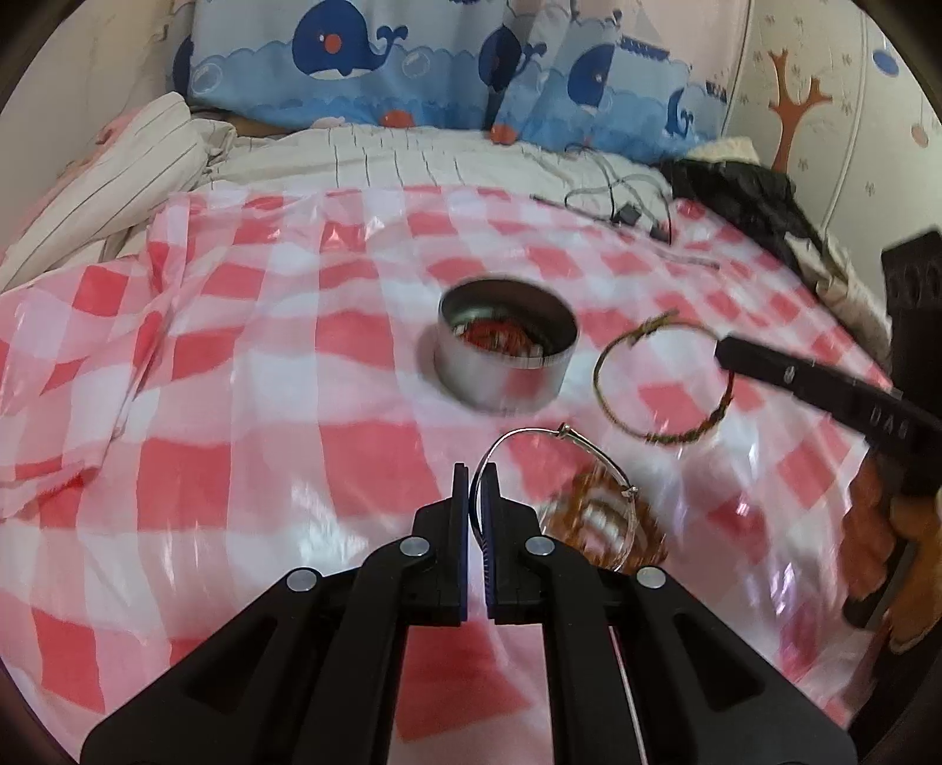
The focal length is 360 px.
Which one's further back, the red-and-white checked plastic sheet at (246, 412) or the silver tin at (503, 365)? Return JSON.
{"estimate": "silver tin"}
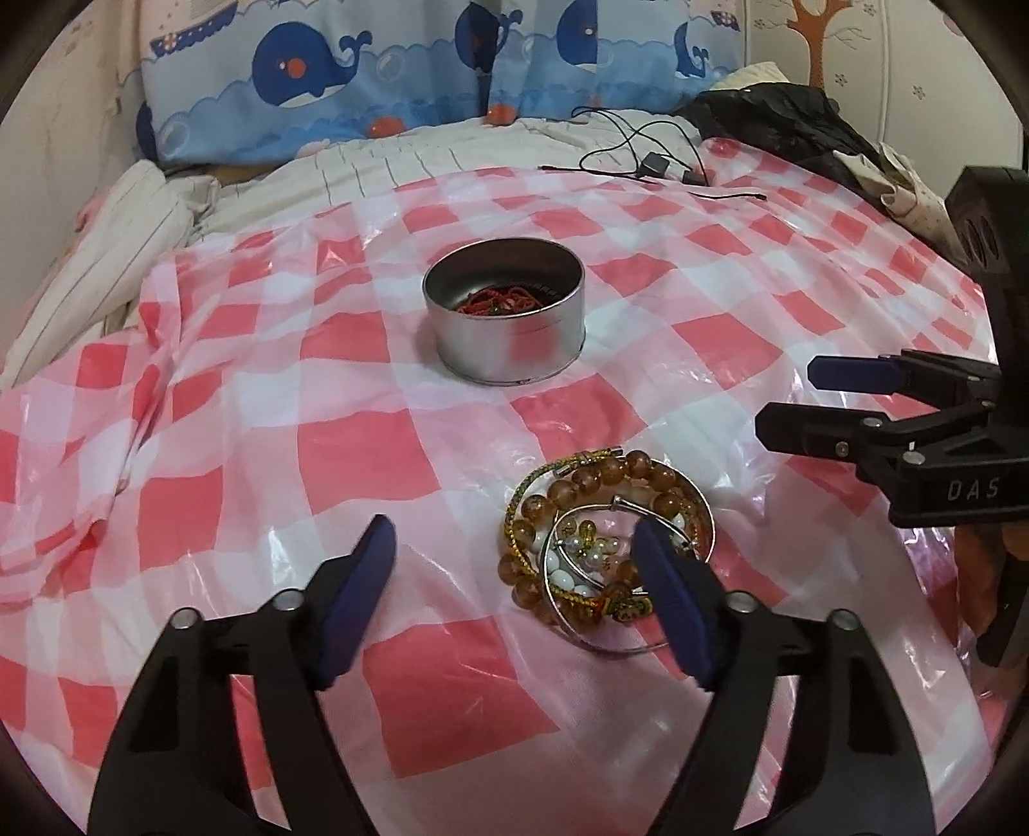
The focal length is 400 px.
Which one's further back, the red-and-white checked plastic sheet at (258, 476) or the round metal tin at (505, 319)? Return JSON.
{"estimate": "round metal tin"}
